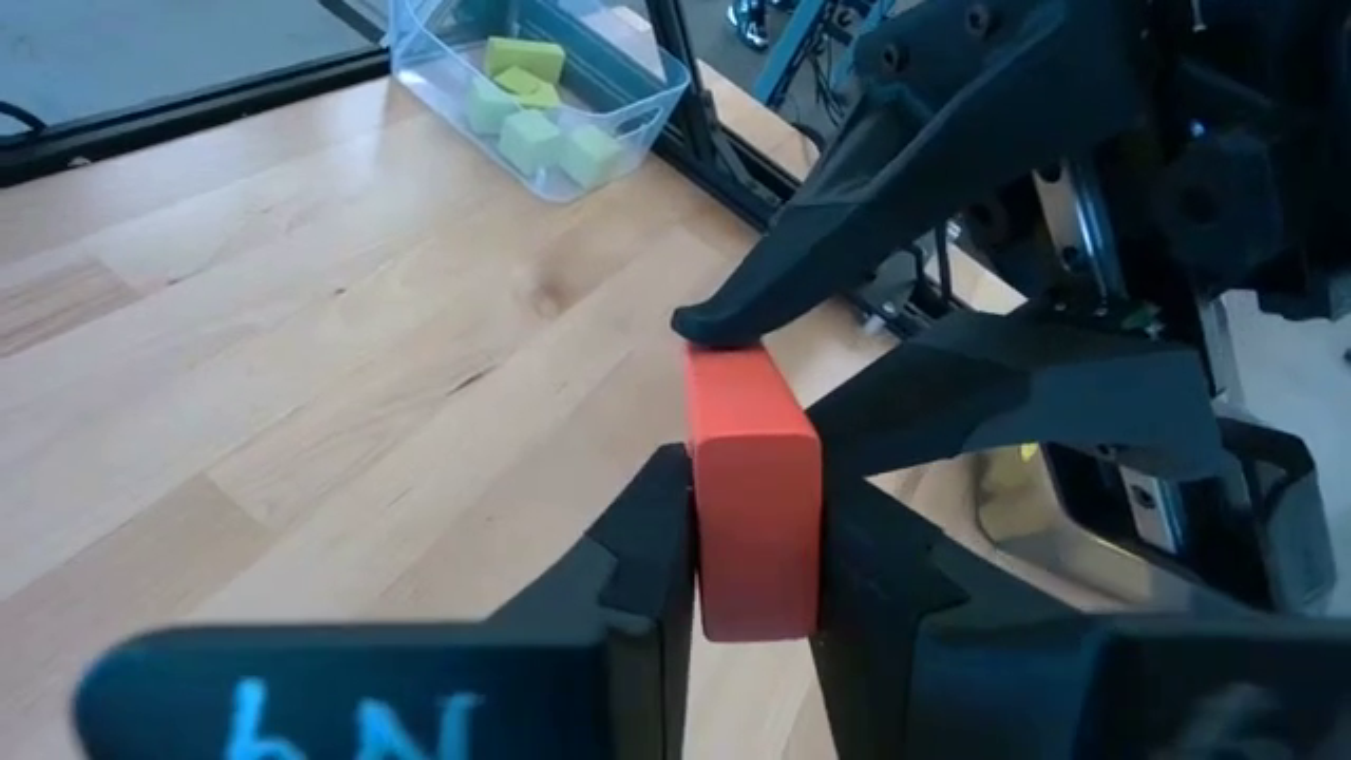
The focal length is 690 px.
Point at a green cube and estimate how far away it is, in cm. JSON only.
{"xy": [528, 144], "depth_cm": 47.5}
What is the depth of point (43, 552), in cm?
25.8
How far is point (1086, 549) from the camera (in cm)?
43.5
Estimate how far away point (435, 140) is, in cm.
48.6
